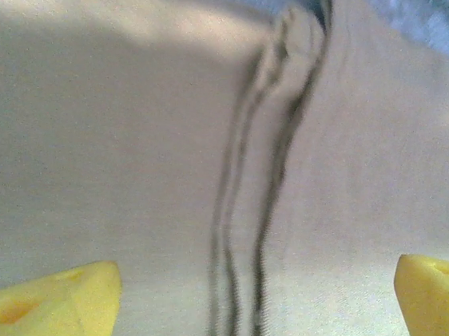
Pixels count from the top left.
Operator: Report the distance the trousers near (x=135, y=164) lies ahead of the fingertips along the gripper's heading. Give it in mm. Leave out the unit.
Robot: 54
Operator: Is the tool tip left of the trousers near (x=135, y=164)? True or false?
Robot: false
